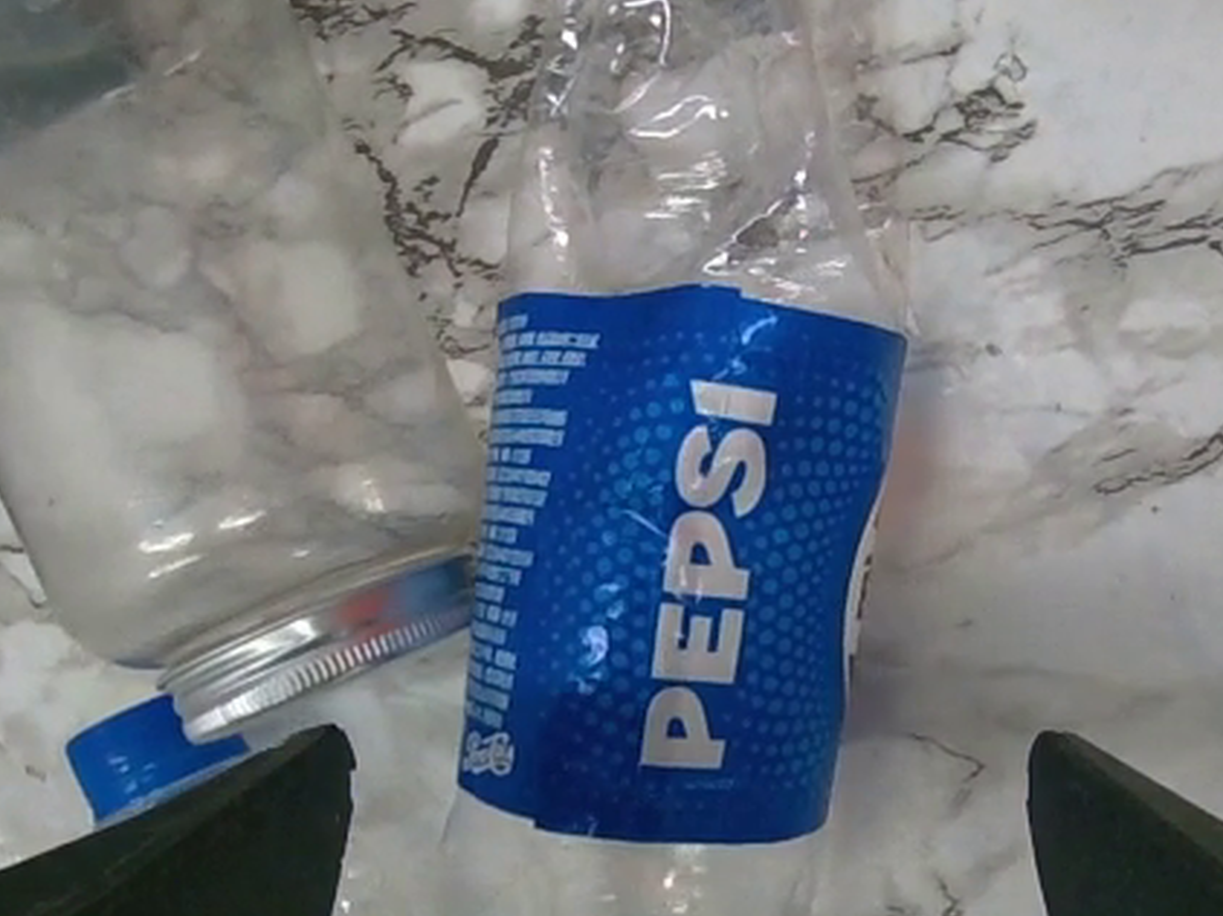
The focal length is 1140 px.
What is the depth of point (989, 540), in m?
0.19
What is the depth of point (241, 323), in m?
0.23
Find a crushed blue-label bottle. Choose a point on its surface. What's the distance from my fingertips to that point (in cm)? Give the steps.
Where the fingertips would meet: at (688, 758), depth ≈ 14.9 cm
Crushed blue-label bottle: at (688, 456), depth ≈ 15.2 cm
Forward = object depth - fingertip depth = 15.2 - 14.9 = 0.3 cm
Right of the fingertips ≈ 0.0 cm
Down from the fingertips ≈ -4.0 cm
Distance = sqrt(forward^2 + right^2 + down^2) = sqrt(0.3^2 + 0.0^2 + (-4.0)^2) = 4.0 cm
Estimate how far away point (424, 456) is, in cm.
22.1
